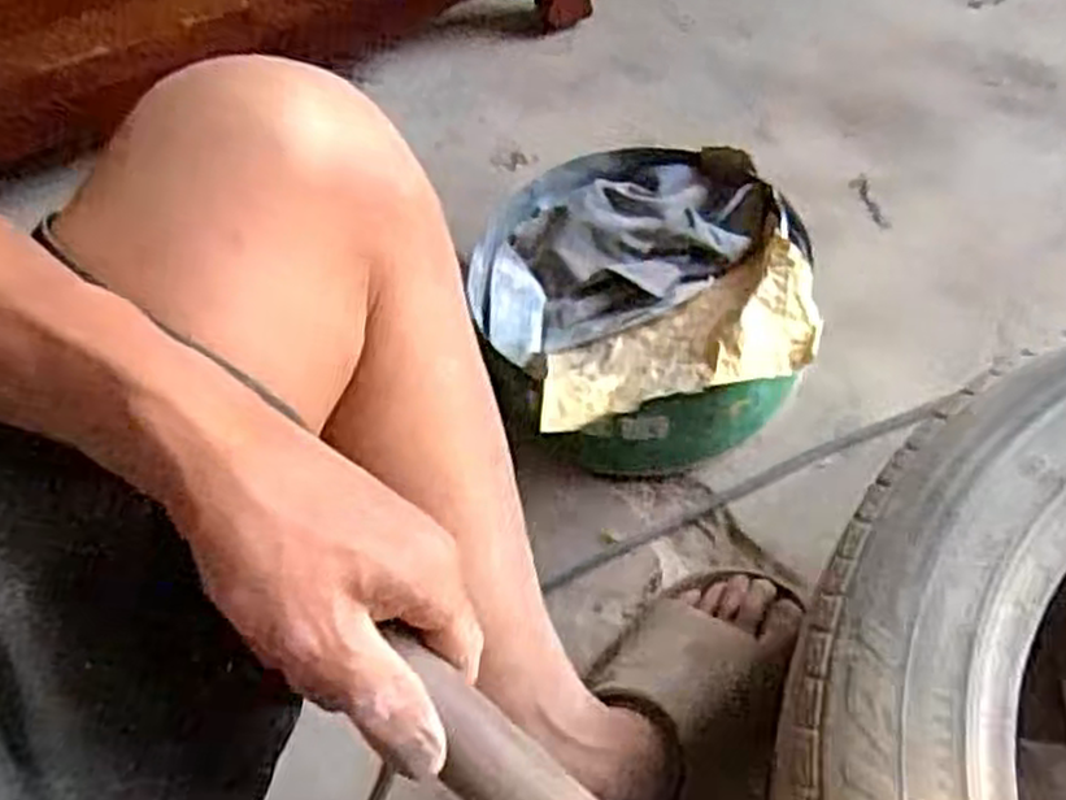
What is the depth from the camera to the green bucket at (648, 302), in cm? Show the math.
Opposite edges: (472, 313), (818, 313)
True span across the line of sight ≈ 28.0 cm
Apparent span = 818 - 472 = 346 px
Focal length ≈ 970 px
Depth = focal length · true span / apparent span = 970 · 28.0 / 346 = 78.5 cm
